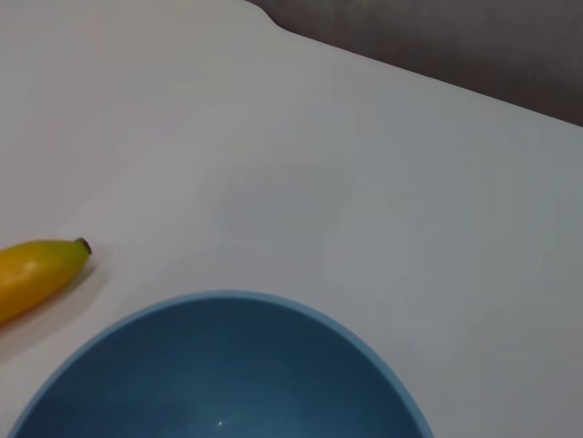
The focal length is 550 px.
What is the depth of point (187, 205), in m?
0.394
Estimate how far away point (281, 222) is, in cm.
38.5
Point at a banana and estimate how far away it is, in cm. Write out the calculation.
Location: (37, 268)
Edge pixels: (21, 243), (50, 295)
Span in pixels = sqrt((50 - 21)^2 + (295 - 243)^2) = 60 px
True span: about 3.5 cm
Distance from the camera = focal length * true span / span in pixels = 550 * 3.5 / 60 = 32.1 cm
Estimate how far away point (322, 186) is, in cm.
40.8
